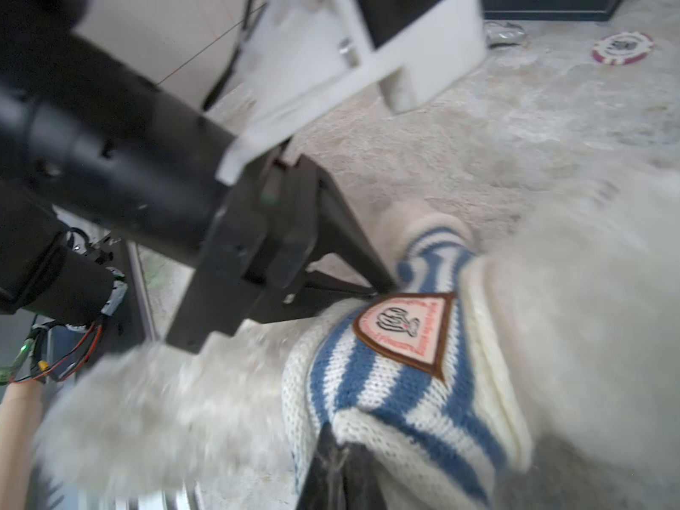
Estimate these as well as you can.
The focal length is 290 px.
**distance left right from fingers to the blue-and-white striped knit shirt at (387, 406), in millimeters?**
18 millimeters right to line up with the blue-and-white striped knit shirt at (387, 406).

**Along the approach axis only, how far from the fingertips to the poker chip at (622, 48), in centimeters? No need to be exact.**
Around 24 centimeters to go.

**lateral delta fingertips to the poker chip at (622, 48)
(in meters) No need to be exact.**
Estimate: 0.26 meters right.

